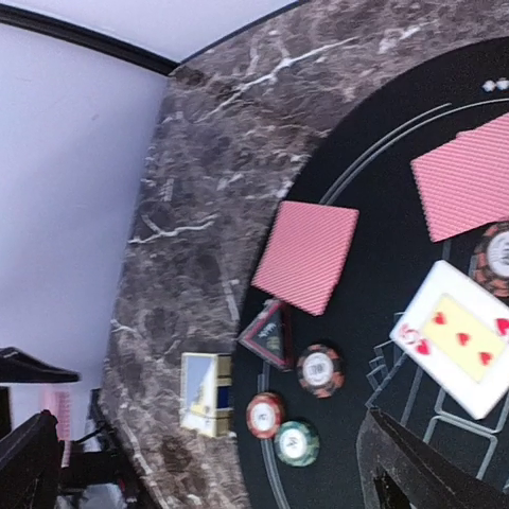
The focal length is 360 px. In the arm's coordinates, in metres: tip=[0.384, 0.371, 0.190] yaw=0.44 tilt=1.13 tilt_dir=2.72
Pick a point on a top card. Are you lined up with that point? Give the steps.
Top card: pixel (457, 331)
Going straight down, the gripper lands at: (435, 385)
Offset right in the picture ≈ 0.018 m
Offset up in the picture ≈ 0.032 m
Picture right, in the arm's axes = (cos(yaw), sin(yaw)) = (cos(0.44), sin(0.44)) = (0.905, 0.426)
Picture up, in the arm's axes = (-sin(yaw), cos(yaw)) = (-0.426, 0.905)
Move = offset right × picture right + offset up × picture up = 0.018 × (0.905, 0.426) + 0.032 × (-0.426, 0.905) = (0.003, 0.037) m
New position = tip + move = (0.384, 0.371) + (0.003, 0.037) = (0.387, 0.408) m
Distance to move = √(0.003² + 0.037²) = 0.037 m
Lined up (within 0.02 m)? 0.037 ≥ 0.02, so no
